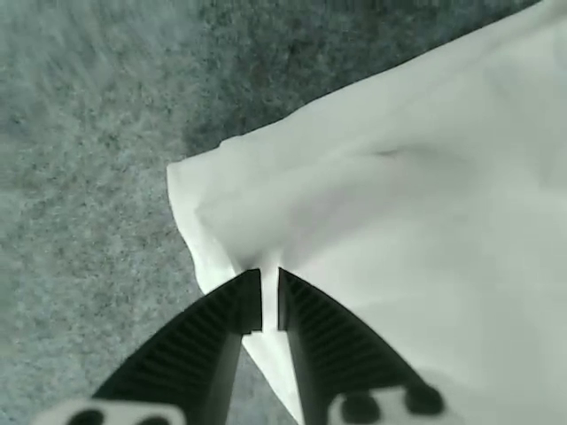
The z-distance from the camera to the spot at pixel (469, 98) is 0.127 metres.
For the spot at pixel (446, 356) versus the spot at pixel (252, 305), closer to the camera is the spot at pixel (252, 305).
The camera is separated from the spot at pixel (405, 207) by 0.140 metres.
A string stretched from the spot at pixel (405, 207) to the spot at pixel (438, 283) would measure 0.034 metres.
